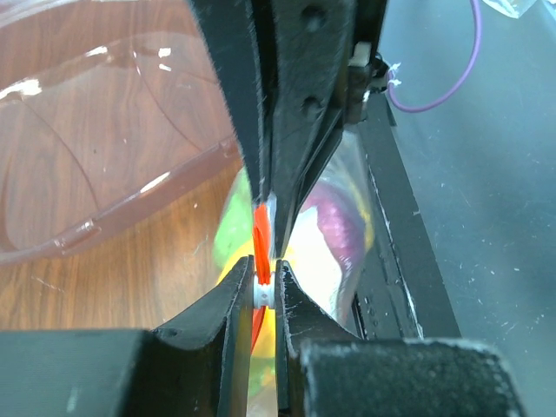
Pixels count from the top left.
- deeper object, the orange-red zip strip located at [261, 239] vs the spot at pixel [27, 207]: spot at pixel [27, 207]
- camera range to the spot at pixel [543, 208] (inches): 18
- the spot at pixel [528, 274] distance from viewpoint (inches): 17
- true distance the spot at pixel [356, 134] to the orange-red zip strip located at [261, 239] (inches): 16
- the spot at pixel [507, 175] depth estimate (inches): 19
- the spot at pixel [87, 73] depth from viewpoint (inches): 21
